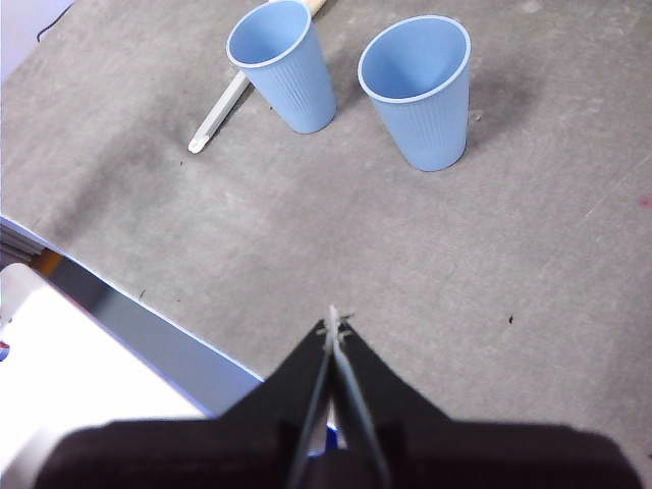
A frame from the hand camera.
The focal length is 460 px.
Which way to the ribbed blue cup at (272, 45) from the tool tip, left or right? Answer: left
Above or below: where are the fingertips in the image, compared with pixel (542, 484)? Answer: above
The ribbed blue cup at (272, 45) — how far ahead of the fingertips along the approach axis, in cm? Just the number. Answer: 37.7
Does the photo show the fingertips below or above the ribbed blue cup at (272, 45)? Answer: below
